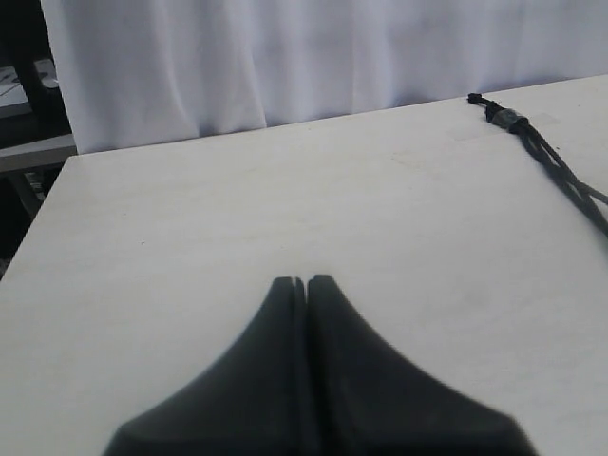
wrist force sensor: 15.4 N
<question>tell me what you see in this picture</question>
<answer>a dark gripper reaches over a mostly bare white table, with a black object lying at the right and a pale curtain behind.</answer>
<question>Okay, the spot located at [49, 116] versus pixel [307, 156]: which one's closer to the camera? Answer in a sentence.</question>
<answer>Pixel [307, 156] is in front.</answer>
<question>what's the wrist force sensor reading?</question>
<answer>the wrist force sensor reads 15.4 N.</answer>
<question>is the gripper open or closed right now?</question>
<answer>it looks closed</answer>
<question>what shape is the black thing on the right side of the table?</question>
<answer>long and thin</answer>
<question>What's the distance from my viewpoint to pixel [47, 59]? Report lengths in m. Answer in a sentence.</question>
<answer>The depth is 0.737 m.</answer>
